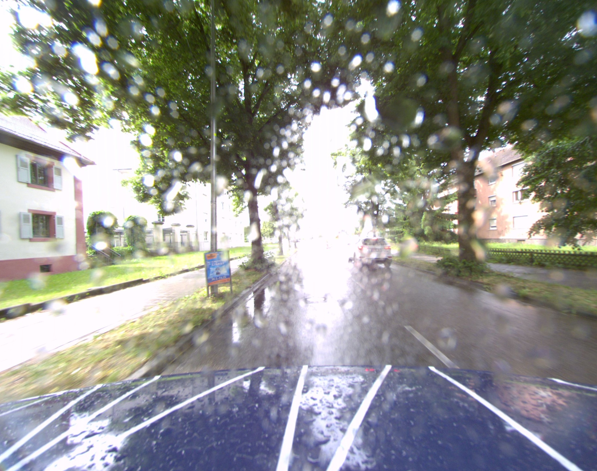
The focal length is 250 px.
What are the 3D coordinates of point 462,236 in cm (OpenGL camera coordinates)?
(599, -6, -879)

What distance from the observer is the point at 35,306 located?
6721 millimetres

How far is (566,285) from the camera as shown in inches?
276

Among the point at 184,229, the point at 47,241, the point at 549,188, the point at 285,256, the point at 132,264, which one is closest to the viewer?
the point at 549,188

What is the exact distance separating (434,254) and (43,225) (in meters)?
26.9

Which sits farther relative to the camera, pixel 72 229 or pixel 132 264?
pixel 132 264

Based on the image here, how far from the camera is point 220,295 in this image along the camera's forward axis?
7.16 metres

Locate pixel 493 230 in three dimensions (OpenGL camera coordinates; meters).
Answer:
(23.68, 0.61, -29.15)

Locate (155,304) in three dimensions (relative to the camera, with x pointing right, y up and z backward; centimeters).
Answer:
(-374, -183, -655)

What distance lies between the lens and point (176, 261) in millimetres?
18904

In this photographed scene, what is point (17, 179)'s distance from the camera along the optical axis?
1336 cm

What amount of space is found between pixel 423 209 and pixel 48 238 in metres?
35.7

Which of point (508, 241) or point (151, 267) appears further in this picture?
point (508, 241)

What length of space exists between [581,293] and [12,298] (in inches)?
626

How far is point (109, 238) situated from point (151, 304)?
1602 centimetres

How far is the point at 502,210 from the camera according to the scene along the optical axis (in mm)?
27707

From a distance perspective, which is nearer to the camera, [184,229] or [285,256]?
[285,256]

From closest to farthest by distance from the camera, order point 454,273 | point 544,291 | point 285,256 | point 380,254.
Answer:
point 544,291 → point 454,273 → point 380,254 → point 285,256

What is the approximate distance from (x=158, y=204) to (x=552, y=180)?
20.0m

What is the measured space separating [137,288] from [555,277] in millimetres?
14470

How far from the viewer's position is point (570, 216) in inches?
513

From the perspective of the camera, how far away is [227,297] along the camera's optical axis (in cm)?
704

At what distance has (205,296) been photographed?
7.39 metres
